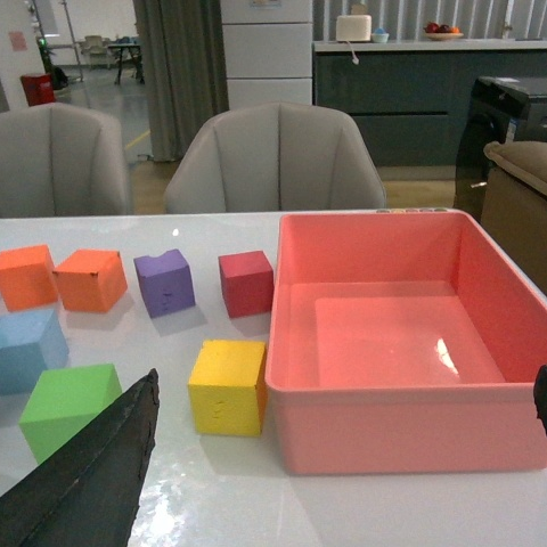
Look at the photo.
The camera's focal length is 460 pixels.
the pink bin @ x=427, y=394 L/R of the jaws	right
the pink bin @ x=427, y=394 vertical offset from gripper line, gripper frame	down by 0.159 m
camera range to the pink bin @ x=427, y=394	0.316 m
